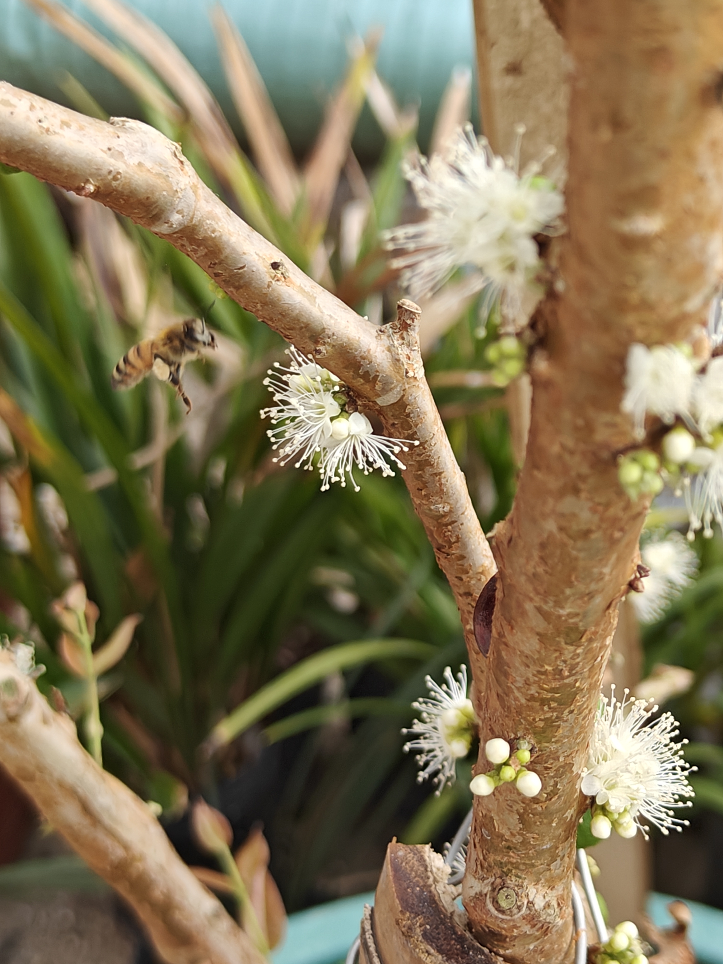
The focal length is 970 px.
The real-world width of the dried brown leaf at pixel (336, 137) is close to 8 millimetres.
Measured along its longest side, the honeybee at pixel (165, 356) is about 14 millimetres.
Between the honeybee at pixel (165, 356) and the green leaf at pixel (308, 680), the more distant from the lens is the green leaf.
